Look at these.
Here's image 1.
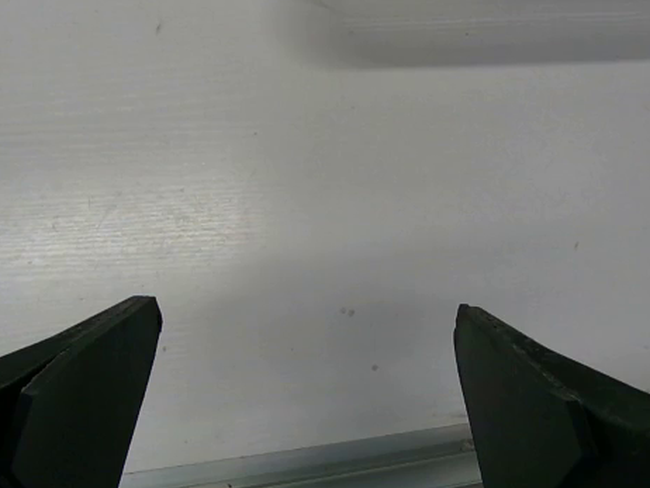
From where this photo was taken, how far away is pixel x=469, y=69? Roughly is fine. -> 364 millimeters
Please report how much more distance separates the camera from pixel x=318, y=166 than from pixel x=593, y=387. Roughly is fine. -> 262 millimeters
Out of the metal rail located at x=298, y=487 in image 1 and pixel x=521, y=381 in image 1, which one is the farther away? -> the metal rail located at x=298, y=487 in image 1
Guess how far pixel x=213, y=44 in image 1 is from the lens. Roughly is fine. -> 342 millimeters
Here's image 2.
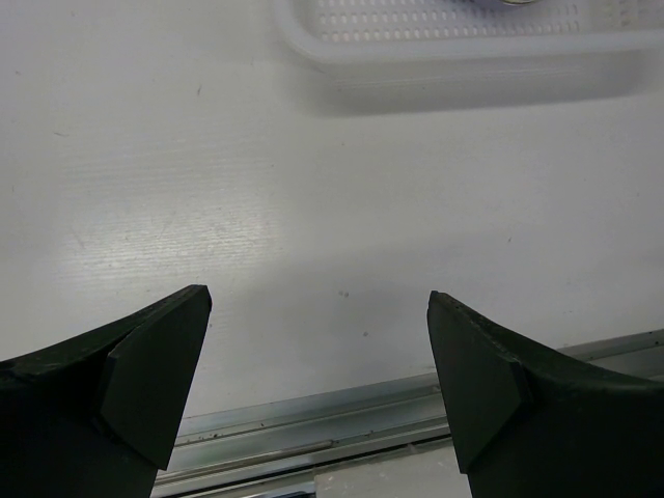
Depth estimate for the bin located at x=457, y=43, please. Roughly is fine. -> 276 millimeters
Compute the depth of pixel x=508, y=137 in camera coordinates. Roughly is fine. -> 378 millimeters
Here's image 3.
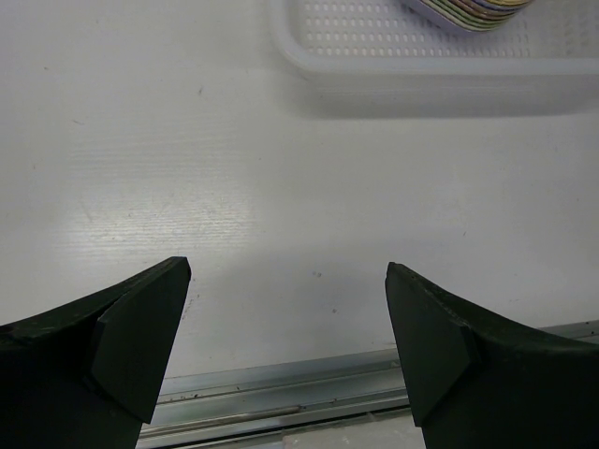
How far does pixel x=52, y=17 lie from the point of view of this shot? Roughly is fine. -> 336 millimeters
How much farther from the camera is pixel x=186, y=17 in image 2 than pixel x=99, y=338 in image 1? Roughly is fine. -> 224 millimeters
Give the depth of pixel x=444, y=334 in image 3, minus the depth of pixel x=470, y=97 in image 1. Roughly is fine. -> -275 millimeters
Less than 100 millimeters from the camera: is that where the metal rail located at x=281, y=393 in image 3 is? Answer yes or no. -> no
